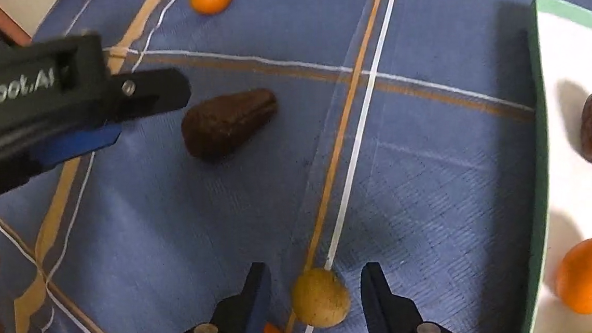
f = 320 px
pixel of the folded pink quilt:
no folded pink quilt in this image
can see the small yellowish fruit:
yes
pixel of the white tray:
column 543, row 196
